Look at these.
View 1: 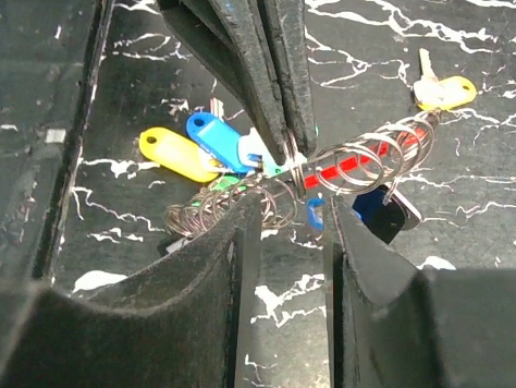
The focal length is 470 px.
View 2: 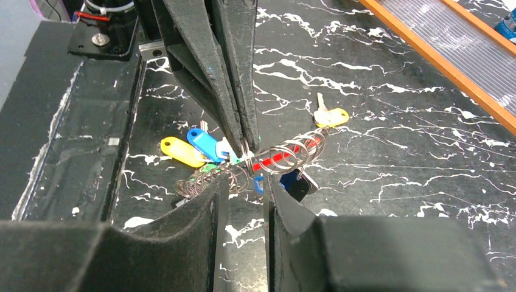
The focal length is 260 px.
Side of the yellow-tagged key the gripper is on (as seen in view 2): right
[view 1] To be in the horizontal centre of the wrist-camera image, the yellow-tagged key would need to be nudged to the right.
